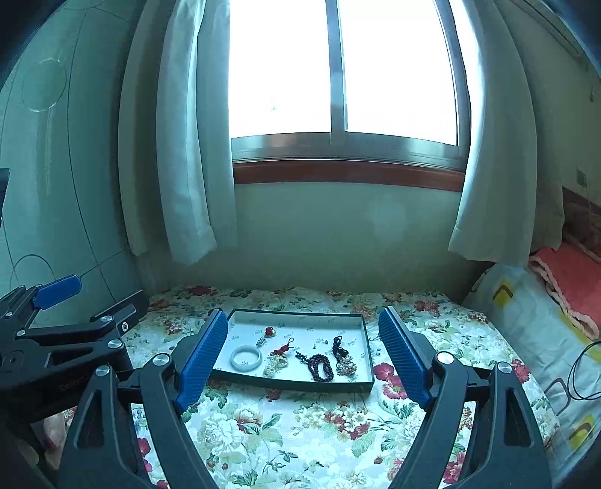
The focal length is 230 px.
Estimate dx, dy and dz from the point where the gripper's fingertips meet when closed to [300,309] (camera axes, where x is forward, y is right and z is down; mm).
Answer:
(499, -9, 124)

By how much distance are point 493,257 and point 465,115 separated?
0.564 meters

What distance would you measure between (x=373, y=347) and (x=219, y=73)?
2.763ft

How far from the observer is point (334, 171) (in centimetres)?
67.3

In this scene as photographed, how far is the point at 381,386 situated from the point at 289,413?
180 mm

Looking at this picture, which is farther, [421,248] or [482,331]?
[421,248]

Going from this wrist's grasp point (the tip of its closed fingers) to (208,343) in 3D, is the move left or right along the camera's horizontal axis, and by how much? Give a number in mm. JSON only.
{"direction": "left", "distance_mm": 44}

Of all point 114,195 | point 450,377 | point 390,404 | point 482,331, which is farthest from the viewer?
point 114,195

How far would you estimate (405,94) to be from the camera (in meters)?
0.662

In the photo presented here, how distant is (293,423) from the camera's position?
305 mm

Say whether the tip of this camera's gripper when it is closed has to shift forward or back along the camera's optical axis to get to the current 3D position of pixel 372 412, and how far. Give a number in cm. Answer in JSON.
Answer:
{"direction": "forward", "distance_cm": 18.5}

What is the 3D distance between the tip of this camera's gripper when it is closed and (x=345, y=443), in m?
0.301

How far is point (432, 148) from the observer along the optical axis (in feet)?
2.352

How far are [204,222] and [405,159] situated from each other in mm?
711

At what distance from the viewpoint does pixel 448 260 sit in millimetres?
745

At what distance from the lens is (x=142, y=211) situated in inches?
25.20

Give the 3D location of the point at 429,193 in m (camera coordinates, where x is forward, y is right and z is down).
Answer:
(0.673, 0.423, -0.195)

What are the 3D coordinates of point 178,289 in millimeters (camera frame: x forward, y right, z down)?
(754, -461, 138)

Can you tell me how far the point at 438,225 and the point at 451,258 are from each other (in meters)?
0.150

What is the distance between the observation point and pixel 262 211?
0.731 meters

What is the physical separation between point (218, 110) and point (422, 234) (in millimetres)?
763

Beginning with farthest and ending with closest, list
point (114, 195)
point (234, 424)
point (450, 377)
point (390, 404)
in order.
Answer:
point (114, 195)
point (390, 404)
point (234, 424)
point (450, 377)

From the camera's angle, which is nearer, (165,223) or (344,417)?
(344,417)

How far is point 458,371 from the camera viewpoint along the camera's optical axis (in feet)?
0.209

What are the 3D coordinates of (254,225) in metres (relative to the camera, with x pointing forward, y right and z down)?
(0.749, -0.161, -0.086)

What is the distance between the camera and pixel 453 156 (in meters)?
0.717

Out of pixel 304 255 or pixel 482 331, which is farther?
pixel 304 255
